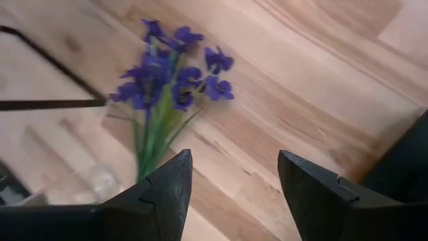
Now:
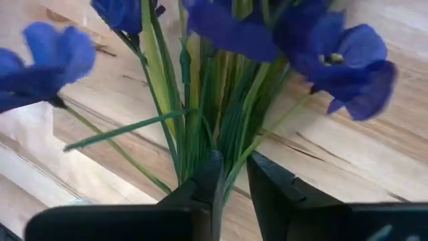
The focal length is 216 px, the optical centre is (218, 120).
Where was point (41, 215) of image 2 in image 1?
on the gripper
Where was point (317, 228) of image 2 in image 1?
on the gripper
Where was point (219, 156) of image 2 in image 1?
on the gripper
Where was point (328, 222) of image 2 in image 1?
on the gripper
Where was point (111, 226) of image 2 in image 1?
on the gripper
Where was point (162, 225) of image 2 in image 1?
on the gripper
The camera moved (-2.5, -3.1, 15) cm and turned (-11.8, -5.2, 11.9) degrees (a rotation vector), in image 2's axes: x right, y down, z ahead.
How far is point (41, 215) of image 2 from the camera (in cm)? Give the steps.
Same point in image 1: it moves with the camera, so can't triangulate
Depth by eye: about 3.5 cm
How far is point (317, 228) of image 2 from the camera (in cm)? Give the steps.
Same point in image 1: it moves with the camera, so can't triangulate
Depth by eye: about 4.4 cm
